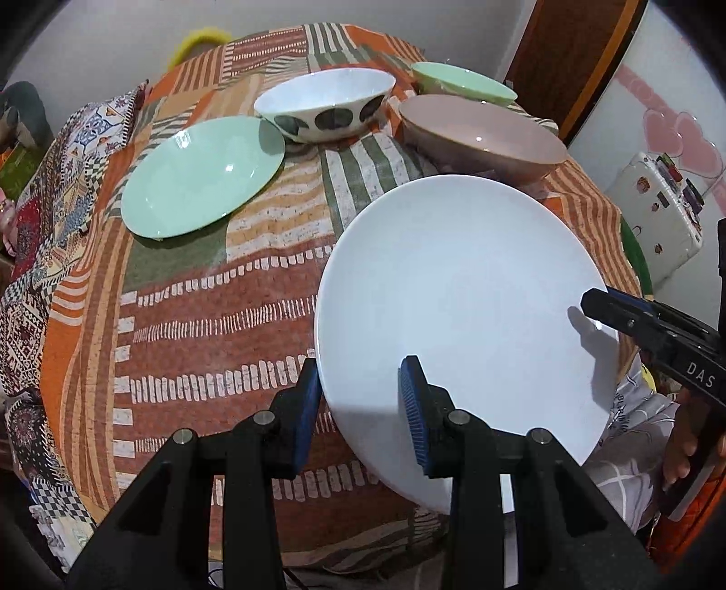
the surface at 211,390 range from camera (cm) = 14.8
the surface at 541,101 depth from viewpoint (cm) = 139.0
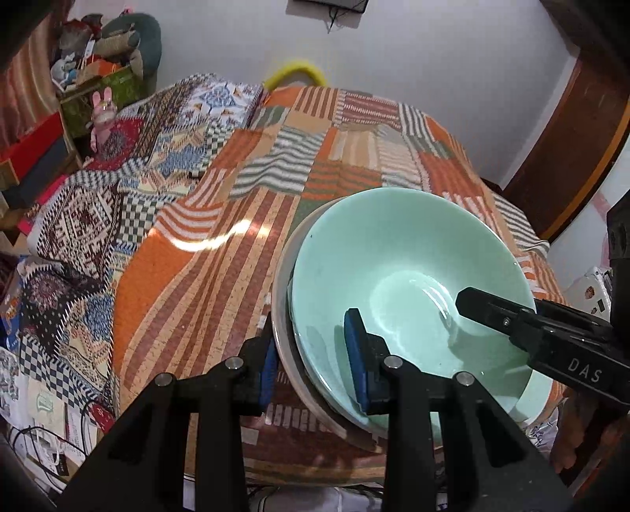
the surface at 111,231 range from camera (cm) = 36.7
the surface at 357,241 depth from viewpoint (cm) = 14.3
